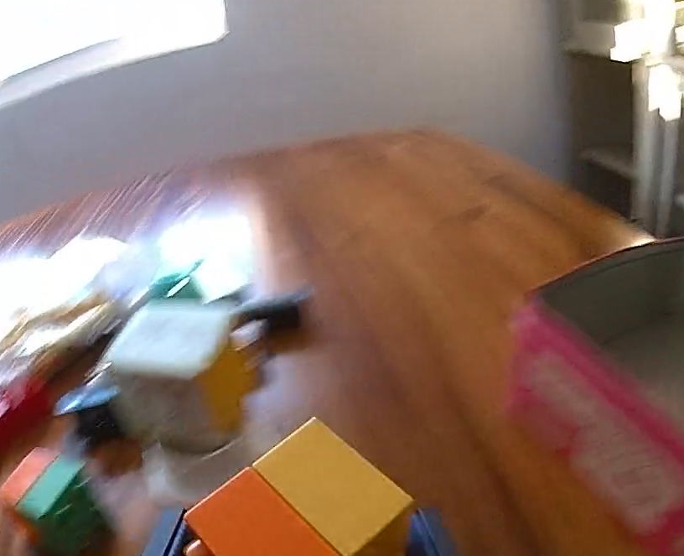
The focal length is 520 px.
**Could you estimate how far the spot at pixel (486, 267) is from the camera in mm? Just the number.**
362

**From the camera, how far is the spot at pixel (218, 350) in mm? Just the number.**
202

**How far is the spot at pixel (393, 447) from me, looking through this camera in mm? Just the number.**
217

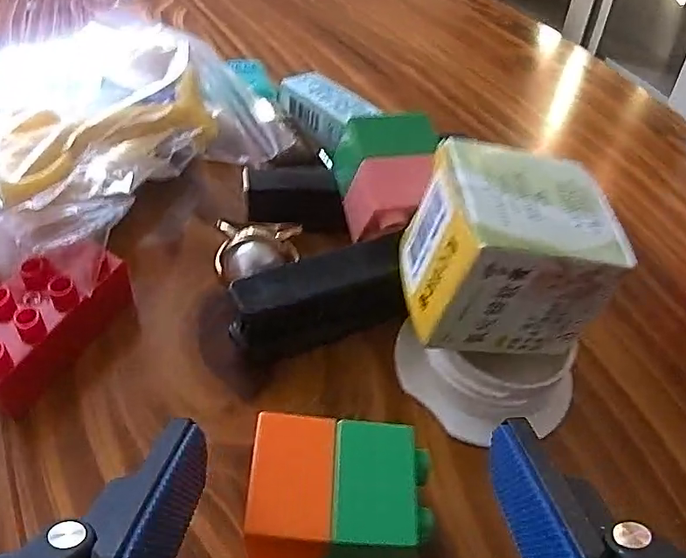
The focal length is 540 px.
**Could you estimate how far the spot at pixel (152, 551) is from the camera in mm? Just the number.**
77

**From the camera, how far is the spot at pixel (661, 465) in mm? Just the number.**
160

**How far is the spot at pixel (178, 286) from me, looking through this camera in mm? Just the number.**
192

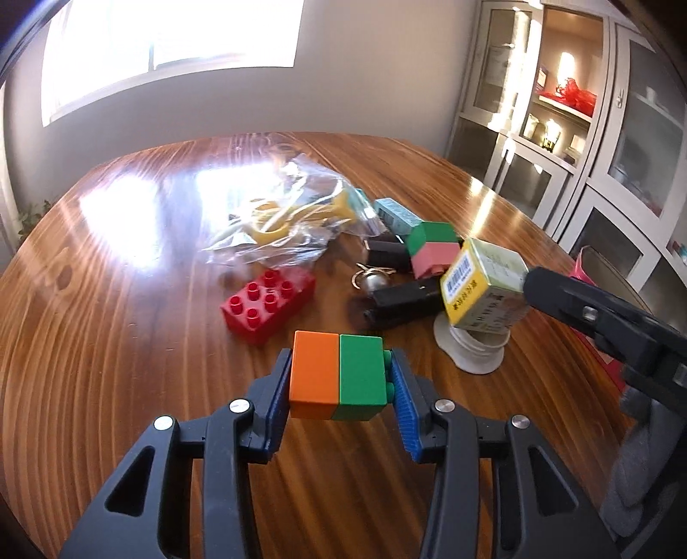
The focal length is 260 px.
**Could you estimate how far the spot at pixel (369, 363) is from the camera in mm? Just the number.**
103

**From the camera, how far is the spot at pixel (305, 361) in mm? Just the number.**
100

**How far is the spot at pixel (439, 412) from me, looking through this camera in mm? Just the number.**
73

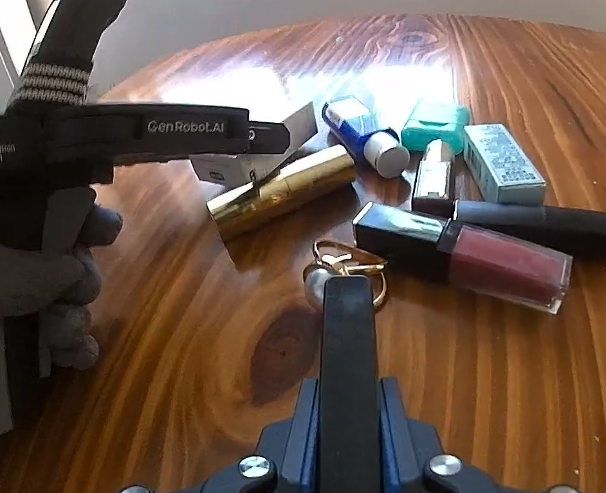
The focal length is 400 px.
**Could you estimate how far the spot at pixel (438, 45) is from the camera in mm? Just the number.**
414

**From the camera, how far is the spot at pixel (424, 139) in mm? Just the number.**
223

**How far is the spot at pixel (401, 270) from me, looking through this camera in mm? Just the number.**
166

